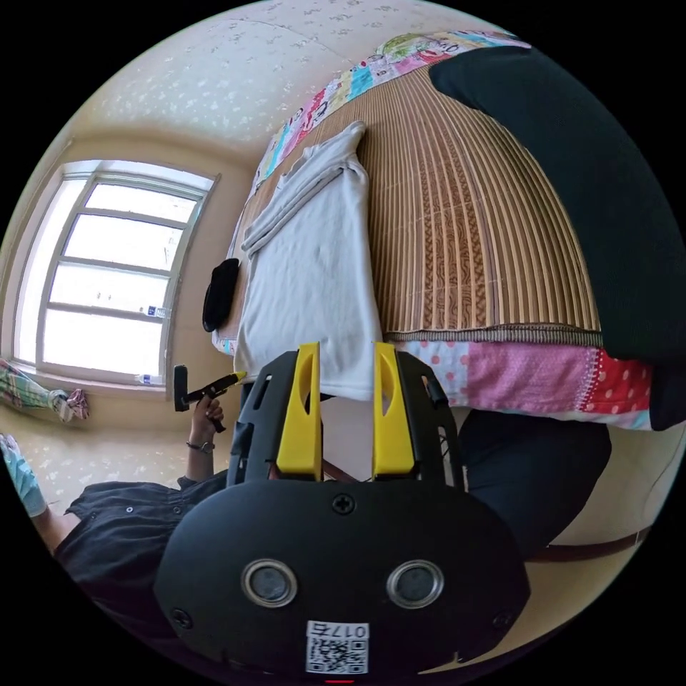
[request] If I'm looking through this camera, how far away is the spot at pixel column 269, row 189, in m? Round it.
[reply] About 0.66 m
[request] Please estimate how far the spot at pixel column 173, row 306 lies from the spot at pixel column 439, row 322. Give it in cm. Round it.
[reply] About 161 cm
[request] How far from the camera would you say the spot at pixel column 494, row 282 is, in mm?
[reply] About 131 mm
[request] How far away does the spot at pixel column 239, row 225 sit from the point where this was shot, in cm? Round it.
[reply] About 94 cm
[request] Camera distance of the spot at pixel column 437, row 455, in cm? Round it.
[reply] About 6 cm
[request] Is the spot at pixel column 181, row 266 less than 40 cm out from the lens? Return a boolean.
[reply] False
